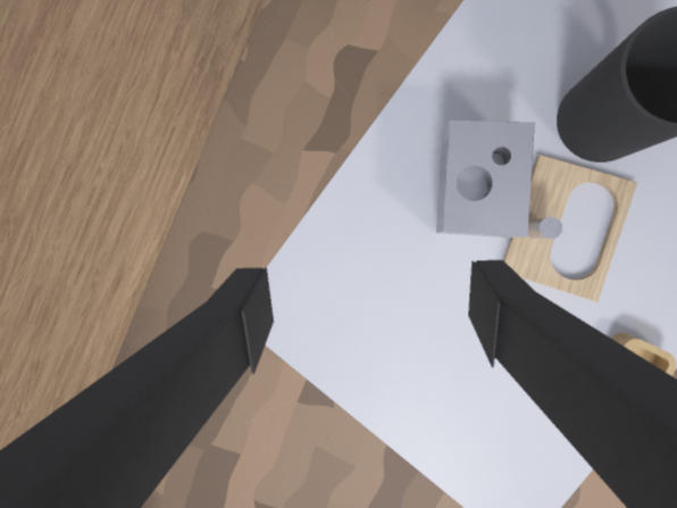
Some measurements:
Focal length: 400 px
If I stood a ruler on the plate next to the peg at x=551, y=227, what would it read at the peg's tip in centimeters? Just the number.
4.1
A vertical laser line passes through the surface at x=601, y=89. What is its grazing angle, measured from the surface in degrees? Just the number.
0
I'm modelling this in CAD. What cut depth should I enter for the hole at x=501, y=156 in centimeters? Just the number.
2.4
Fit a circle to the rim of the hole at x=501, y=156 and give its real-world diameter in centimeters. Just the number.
1.4
